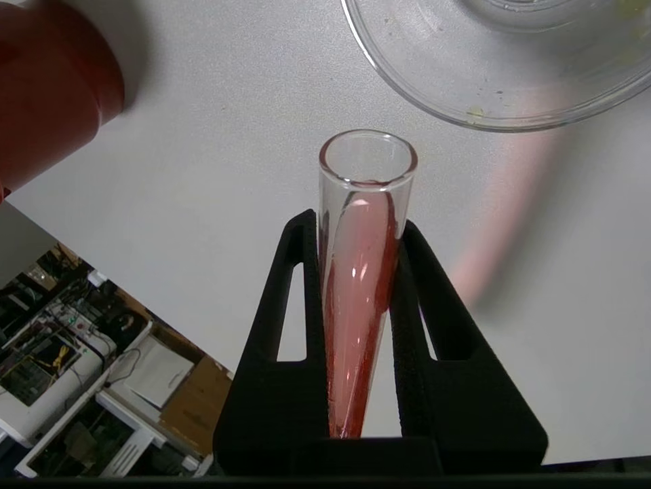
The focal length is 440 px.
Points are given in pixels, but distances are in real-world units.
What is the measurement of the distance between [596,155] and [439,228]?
0.242ft

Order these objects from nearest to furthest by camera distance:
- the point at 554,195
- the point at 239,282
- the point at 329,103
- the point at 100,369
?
the point at 554,195
the point at 329,103
the point at 239,282
the point at 100,369

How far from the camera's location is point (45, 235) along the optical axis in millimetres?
811

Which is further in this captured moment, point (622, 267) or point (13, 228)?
point (13, 228)

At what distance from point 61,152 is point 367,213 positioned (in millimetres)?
206

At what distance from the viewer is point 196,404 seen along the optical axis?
7.669 ft

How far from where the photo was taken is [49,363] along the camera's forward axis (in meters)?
2.358

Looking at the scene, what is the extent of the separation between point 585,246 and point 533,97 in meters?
0.086

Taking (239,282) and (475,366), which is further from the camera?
(239,282)

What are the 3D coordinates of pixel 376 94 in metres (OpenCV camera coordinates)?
(0.021, -0.063, 0.184)

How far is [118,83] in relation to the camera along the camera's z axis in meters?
0.244

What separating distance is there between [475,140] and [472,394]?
12.8cm

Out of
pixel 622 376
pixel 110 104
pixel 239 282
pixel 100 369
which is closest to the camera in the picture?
pixel 622 376

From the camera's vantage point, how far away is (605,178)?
163 millimetres

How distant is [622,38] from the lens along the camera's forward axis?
12.5 centimetres

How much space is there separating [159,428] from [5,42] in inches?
100.66

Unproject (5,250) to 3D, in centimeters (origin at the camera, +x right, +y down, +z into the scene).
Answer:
(-54.3, 1.0, 72.3)

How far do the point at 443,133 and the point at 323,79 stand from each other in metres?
0.057

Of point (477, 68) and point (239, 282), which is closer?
point (477, 68)

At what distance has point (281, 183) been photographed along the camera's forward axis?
0.805ft

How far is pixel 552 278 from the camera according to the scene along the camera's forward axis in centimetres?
20.2

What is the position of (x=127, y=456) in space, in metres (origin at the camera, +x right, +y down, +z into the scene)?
(-1.132, 1.204, 2.457)

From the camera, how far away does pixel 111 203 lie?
1.165ft
